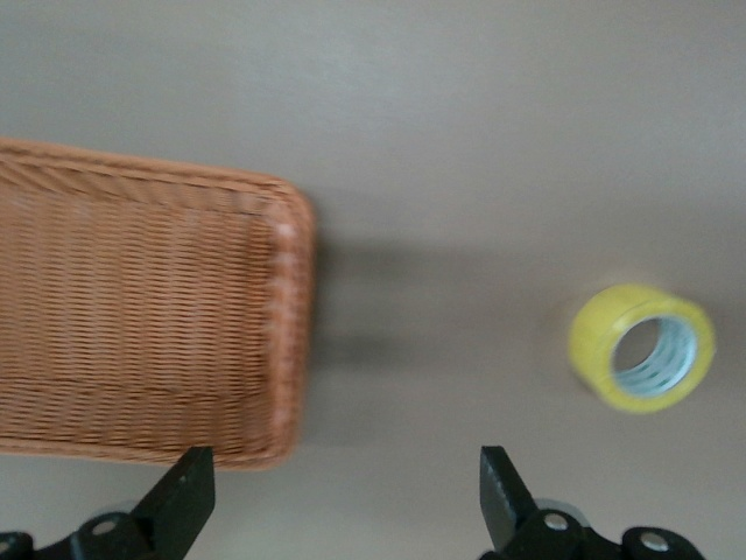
side-to-side offset of the brown basket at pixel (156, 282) from fingertips
Report lengths in cm. 17.8 to the left
side-to-side offset of the tape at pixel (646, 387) from fingertips
Report lengths in cm. 26.2 to the right
How far does the hand need to go straight ahead to be even with the tape? Report lengths in cm. 25.1
Would moving the gripper 40 cm in its pointing direction leave it still before the brown basket? no
